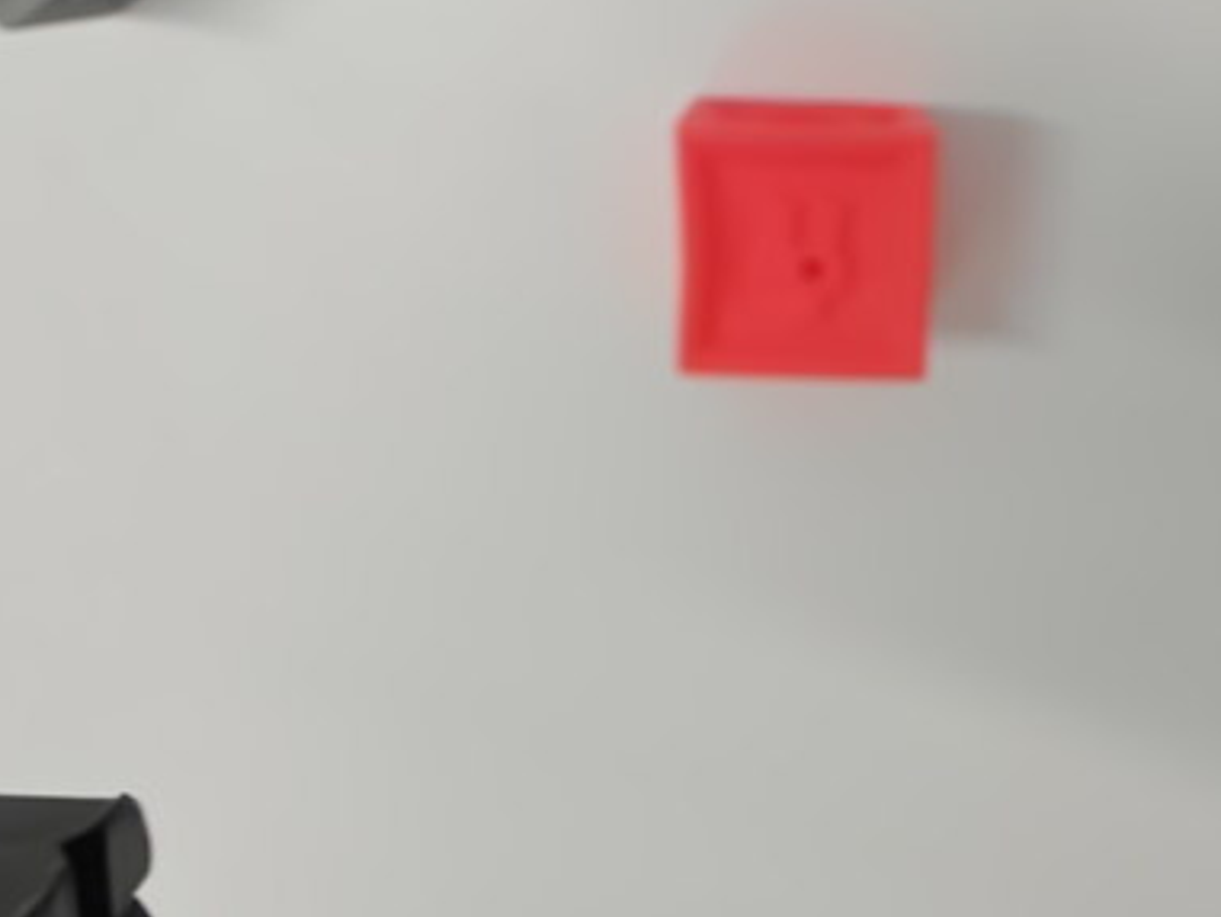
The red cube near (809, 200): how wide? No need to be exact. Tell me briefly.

The red cube near (809, 200) has a width of 2 in.

